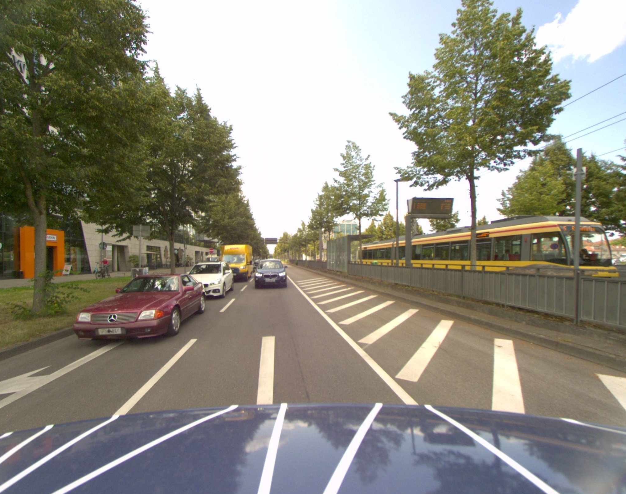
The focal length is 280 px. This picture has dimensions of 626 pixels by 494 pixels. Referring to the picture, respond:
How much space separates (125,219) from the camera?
1686cm

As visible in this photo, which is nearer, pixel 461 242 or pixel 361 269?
pixel 361 269

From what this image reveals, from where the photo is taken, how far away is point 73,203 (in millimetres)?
8445

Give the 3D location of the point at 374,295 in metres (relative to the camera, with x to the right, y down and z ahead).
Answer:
(2.59, 2.10, 12.35)

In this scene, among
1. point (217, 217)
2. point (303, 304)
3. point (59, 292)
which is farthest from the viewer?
point (217, 217)

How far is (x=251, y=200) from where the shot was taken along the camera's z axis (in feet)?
123

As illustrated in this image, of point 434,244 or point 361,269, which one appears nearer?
point 361,269

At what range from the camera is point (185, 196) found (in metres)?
14.0

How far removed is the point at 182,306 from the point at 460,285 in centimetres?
730

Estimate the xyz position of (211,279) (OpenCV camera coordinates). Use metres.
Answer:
(-4.33, 1.39, 11.45)

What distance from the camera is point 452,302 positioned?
841 centimetres

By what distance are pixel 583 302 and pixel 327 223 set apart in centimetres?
2172

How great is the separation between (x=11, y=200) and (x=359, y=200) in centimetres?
1510

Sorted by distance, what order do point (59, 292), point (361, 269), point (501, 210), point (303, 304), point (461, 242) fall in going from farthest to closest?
point (501, 210)
point (461, 242)
point (361, 269)
point (303, 304)
point (59, 292)

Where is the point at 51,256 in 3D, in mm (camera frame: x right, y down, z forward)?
(-22720, 776, 22111)

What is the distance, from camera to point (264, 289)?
15624 mm

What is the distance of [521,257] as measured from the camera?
48.6 ft

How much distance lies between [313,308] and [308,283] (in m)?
8.86

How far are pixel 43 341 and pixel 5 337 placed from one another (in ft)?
3.29

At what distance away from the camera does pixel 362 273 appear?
16.3 metres

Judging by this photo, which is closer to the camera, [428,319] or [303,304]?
[428,319]

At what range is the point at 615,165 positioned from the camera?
2448cm

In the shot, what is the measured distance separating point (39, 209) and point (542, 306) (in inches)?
453
